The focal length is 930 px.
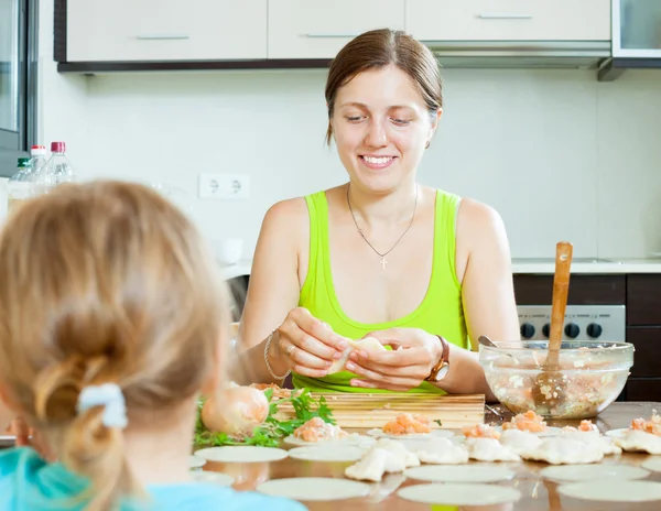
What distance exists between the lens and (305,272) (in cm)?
198

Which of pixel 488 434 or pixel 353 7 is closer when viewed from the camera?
pixel 488 434

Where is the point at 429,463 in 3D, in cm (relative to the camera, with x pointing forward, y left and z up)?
(107, -11, -24)

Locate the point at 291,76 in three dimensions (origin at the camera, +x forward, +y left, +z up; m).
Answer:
(3.56, 0.15, 0.69)

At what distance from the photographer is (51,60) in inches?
131

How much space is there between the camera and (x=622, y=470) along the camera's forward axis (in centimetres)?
103

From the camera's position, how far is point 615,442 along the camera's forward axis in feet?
3.74

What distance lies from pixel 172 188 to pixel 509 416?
244 cm

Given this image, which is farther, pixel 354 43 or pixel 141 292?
pixel 354 43

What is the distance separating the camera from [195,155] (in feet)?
11.8

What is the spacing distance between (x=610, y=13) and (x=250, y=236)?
1.53 meters

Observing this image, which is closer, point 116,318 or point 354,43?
point 116,318

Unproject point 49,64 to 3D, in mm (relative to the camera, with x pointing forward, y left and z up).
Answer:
(3314, 1008, 685)

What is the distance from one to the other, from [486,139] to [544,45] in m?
0.47

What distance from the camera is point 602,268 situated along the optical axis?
2.97 m

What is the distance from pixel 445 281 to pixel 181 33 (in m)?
1.79

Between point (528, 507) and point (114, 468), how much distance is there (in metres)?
0.46

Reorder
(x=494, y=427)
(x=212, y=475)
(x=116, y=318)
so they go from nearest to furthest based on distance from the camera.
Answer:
(x=116, y=318) < (x=212, y=475) < (x=494, y=427)

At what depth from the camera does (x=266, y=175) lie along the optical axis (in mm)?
3586

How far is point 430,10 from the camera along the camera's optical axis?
10.5 ft

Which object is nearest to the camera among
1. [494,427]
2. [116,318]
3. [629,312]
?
[116,318]

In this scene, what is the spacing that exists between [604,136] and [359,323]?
1986 millimetres

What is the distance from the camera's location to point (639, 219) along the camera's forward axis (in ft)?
11.5
